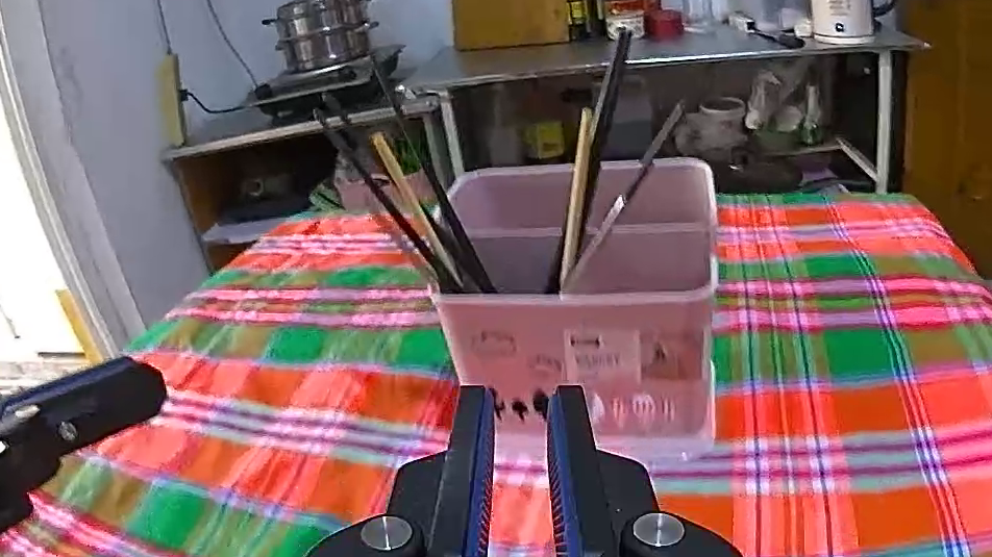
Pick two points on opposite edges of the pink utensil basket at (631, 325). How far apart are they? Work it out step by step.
Actual span: about 14.0 cm
Edge pixels: (435, 305), (713, 305)
Apparent span = 713 - 435 = 278 px
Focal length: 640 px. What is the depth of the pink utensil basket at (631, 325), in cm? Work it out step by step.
Depth = focal length * actual span / apparent span = 640 * 14.0 / 278 = 32.2 cm
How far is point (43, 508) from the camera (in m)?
0.34
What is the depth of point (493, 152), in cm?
172.4
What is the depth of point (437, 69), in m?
1.53
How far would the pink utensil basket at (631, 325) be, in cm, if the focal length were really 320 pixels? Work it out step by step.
Depth = focal length * actual span / apparent span = 320 * 14.0 / 278 = 16.1 cm
